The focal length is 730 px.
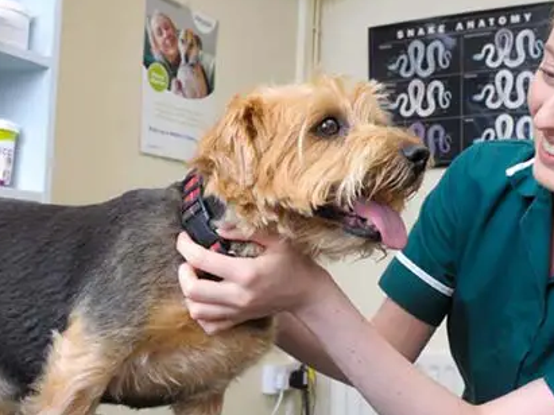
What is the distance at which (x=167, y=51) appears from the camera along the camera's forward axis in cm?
235

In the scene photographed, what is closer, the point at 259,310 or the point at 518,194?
the point at 259,310

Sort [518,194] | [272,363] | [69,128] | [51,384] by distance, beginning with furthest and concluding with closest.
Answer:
[272,363] > [69,128] > [518,194] > [51,384]

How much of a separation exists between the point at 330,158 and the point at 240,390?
1.87 metres

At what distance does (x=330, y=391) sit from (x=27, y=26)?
5.83 ft

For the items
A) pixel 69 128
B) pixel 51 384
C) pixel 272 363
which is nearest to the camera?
pixel 51 384

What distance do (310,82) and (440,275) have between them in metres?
0.47

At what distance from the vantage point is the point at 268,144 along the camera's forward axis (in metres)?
0.93

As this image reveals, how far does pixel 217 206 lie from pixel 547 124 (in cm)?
48

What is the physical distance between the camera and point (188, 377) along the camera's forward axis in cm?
92

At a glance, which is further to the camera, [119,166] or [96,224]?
[119,166]

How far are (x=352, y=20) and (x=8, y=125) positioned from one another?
181 centimetres

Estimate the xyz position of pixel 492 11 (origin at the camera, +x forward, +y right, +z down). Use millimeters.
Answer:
(2665, 786, -713)

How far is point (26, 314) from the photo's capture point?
3.09 ft

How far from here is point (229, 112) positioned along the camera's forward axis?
957 mm

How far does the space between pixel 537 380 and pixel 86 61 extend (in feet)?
5.04

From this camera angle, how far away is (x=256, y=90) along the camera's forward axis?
3.26 feet

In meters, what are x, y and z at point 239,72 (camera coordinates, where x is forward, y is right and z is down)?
(2.71, -0.14, -0.49)

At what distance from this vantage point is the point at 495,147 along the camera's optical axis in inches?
53.9

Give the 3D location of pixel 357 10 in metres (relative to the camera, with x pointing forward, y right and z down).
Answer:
(2.99, 0.33, -0.80)

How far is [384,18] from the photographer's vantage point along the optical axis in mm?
2923

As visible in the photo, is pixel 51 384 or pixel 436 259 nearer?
pixel 51 384

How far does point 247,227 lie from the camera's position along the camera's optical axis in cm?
92
